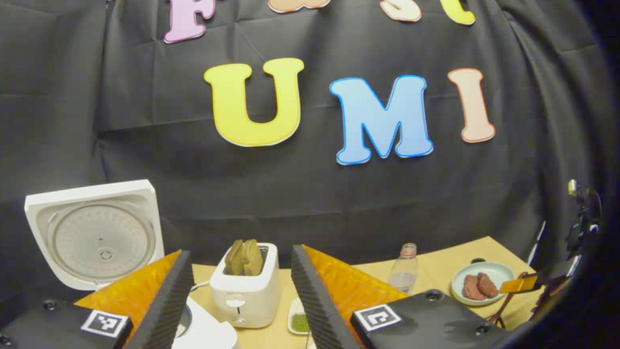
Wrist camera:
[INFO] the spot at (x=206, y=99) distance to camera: 801 millimeters
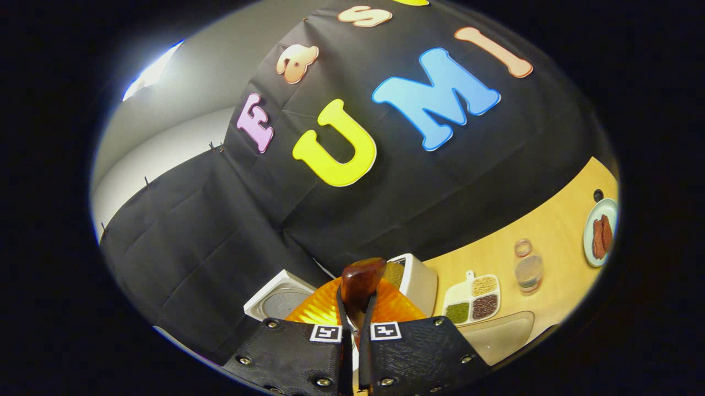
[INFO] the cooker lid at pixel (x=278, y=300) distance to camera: 406 millimeters
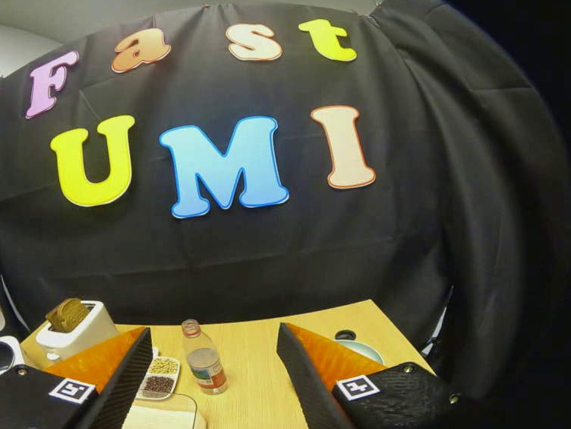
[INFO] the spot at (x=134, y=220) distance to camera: 638 millimeters
